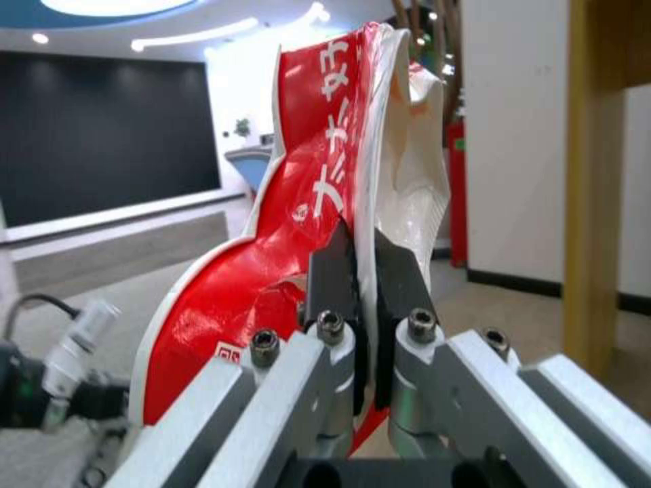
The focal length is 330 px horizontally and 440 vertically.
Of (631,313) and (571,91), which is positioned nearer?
(571,91)

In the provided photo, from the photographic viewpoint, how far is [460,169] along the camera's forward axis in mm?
1646

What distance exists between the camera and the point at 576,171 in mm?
648

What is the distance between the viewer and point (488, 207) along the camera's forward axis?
141.7cm

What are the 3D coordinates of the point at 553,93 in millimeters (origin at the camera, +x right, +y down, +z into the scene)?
(831, -412, 1187)

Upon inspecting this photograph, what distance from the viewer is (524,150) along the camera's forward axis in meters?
1.284

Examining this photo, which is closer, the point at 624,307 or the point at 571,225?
the point at 571,225

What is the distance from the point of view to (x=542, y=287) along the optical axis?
4.244 ft

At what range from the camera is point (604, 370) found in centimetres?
86.4

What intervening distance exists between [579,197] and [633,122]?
639 millimetres

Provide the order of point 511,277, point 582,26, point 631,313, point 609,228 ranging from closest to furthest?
point 582,26
point 609,228
point 631,313
point 511,277

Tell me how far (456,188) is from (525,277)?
0.477m

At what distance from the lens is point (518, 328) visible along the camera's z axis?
110.4cm

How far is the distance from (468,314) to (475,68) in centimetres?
77.9

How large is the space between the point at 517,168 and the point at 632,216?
37.8 cm

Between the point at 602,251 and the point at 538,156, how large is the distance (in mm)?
543

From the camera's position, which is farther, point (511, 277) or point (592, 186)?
point (511, 277)

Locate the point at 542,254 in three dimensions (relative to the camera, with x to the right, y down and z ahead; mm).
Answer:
(852, 34, 1284)

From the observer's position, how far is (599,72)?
68.1cm

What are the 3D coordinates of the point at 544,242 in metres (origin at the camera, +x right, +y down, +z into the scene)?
(0.854, -0.003, 1.270)

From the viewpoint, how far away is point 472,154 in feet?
4.721

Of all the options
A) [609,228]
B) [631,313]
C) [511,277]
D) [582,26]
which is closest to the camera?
[582,26]

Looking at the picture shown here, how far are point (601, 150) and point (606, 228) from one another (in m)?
0.175
